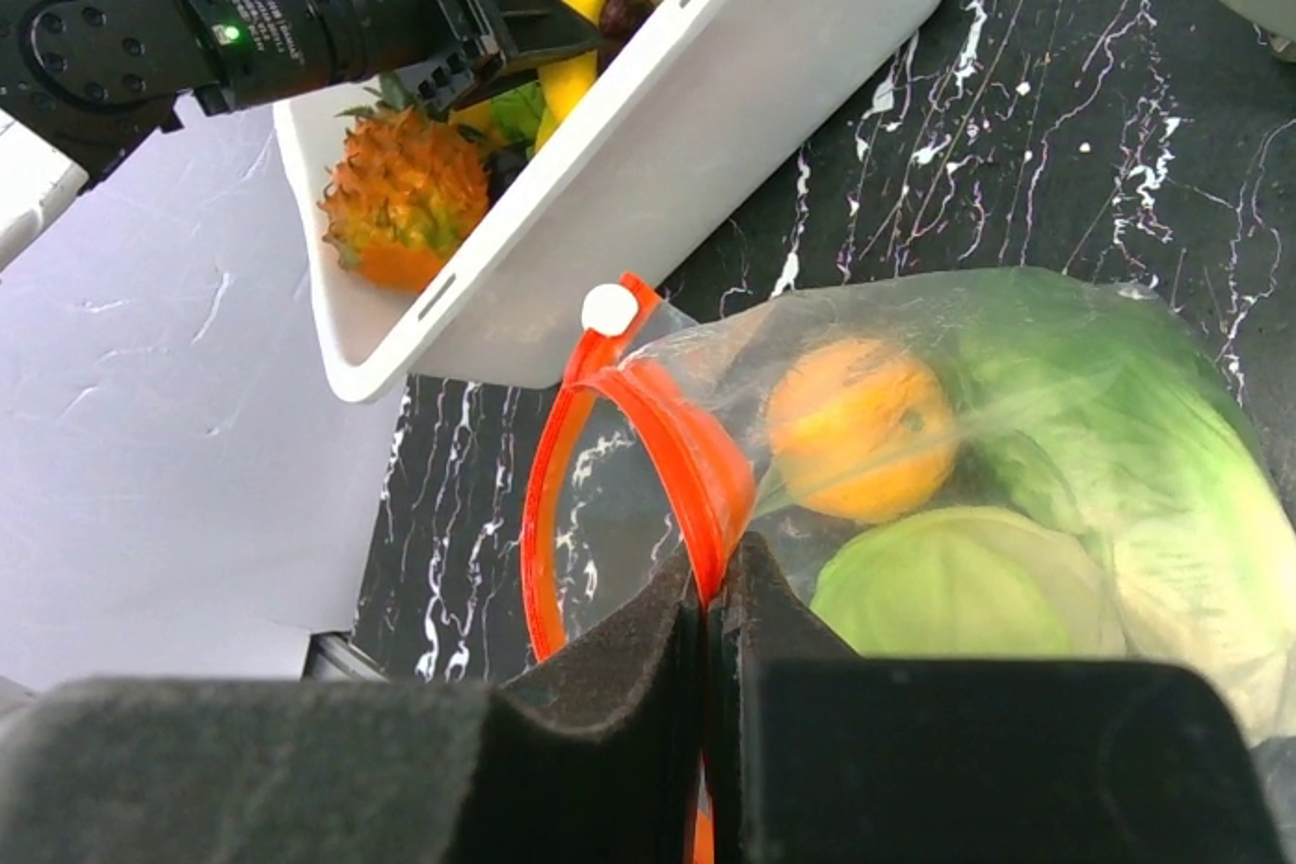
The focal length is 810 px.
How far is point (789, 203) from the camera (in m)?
0.472
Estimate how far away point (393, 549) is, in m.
0.674
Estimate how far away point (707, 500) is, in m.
0.132
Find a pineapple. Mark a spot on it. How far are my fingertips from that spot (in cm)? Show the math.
Where the fingertips would meet: pixel (714, 547), depth ≈ 14.9 cm
Pineapple: pixel (406, 203), depth ≈ 46.3 cm
Forward = object depth - fingertip depth = 46.3 - 14.9 = 31.4 cm
Right of the fingertips ≈ -19.6 cm
Down from the fingertips ≈ -16.2 cm
Straight-line distance = √(forward² + right² + down²) = √(31.4² + (-19.6)² + (-16.2)²) = 40.4 cm
